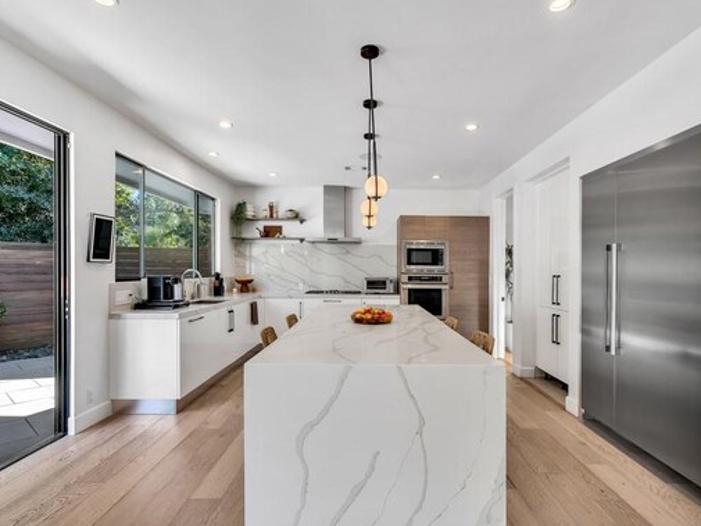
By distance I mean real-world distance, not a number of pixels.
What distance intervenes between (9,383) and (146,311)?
0.96 metres

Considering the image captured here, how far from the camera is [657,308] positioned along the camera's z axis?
2250mm

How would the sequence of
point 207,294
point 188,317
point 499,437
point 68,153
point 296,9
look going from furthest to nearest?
point 207,294 > point 188,317 > point 68,153 > point 296,9 > point 499,437

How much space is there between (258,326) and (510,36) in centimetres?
446

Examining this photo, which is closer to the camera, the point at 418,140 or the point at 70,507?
the point at 70,507

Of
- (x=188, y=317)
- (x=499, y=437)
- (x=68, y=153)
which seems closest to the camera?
(x=499, y=437)

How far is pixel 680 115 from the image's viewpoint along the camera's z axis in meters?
2.10

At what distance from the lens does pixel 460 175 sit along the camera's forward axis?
16.9ft

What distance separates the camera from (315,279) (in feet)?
19.7

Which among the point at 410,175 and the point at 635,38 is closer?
the point at 635,38

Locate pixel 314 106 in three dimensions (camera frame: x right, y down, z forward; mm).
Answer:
(-276, -1224, 3016)

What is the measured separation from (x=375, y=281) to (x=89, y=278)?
363cm

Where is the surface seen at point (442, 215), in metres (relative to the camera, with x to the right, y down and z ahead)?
(1.34, -0.68, 5.51)

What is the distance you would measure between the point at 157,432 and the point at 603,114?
13.5ft

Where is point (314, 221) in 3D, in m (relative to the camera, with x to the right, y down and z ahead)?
(-0.55, -0.64, 5.98)

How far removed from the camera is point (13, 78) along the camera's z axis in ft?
7.87

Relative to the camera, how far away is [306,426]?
161cm

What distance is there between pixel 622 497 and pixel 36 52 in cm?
426

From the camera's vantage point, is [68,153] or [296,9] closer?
[296,9]

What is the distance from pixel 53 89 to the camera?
268 cm

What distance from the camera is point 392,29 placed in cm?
203

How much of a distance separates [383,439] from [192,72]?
2.49m

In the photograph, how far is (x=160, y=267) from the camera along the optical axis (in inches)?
164
